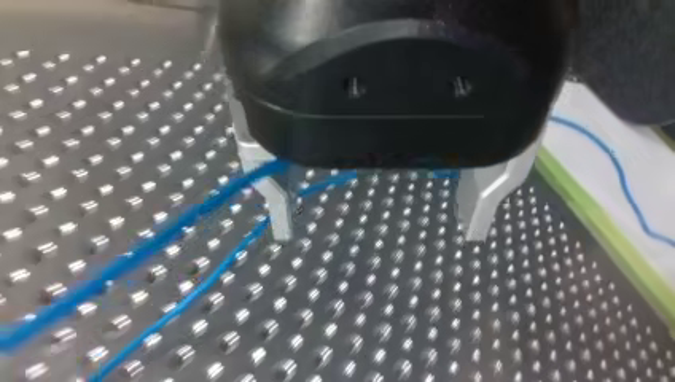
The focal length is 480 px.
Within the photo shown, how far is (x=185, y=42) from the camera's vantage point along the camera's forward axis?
0.34 metres

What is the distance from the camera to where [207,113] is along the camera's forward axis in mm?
302

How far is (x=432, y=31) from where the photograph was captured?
0.07m

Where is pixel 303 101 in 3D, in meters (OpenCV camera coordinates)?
(-0.007, -0.017, 0.080)

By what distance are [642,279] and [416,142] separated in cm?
41.8

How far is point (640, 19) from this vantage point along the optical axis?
64.1 centimetres

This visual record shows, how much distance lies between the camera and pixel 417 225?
32.5cm

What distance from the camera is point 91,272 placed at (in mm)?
204

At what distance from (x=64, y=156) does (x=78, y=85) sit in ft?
0.18

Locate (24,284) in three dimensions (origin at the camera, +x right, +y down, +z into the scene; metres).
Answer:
(-0.124, 0.030, 0.189)

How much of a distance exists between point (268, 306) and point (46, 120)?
0.15 meters

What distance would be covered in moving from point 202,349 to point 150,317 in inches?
1.01

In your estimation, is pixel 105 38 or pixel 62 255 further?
pixel 105 38

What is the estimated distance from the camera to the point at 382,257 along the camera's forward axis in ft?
0.95

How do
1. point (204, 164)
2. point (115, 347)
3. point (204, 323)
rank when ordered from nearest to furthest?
point (115, 347) < point (204, 323) < point (204, 164)

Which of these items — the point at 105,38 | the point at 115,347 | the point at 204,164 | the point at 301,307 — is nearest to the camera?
the point at 115,347

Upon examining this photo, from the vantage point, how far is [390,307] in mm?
267

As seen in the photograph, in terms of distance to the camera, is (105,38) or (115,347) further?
(105,38)

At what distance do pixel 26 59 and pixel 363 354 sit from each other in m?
0.24

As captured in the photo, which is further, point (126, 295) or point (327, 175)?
point (327, 175)

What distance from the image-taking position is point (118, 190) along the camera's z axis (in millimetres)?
236

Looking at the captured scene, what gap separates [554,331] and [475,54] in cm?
29.1

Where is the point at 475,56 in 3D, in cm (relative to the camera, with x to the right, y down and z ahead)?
(2.0, -2.3, 7.3)
